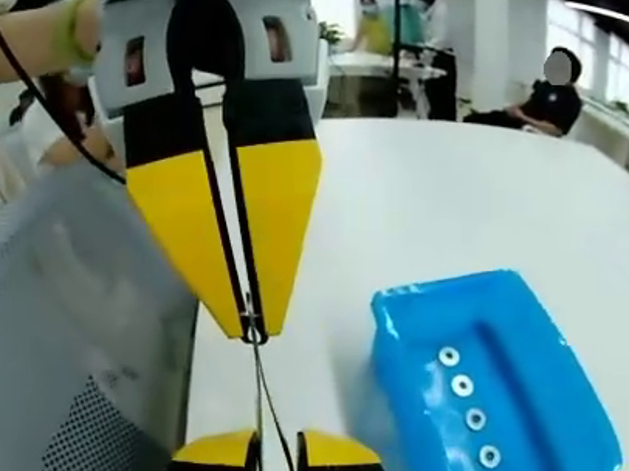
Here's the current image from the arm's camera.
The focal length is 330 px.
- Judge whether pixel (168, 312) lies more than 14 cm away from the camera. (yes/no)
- yes
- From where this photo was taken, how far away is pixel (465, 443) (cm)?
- 15.6 cm
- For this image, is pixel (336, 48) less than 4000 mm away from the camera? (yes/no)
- yes
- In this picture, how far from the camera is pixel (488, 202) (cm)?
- 40.7 cm
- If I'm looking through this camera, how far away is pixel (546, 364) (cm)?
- 16.6 cm
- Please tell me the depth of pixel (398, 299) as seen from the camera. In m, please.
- 0.198 m
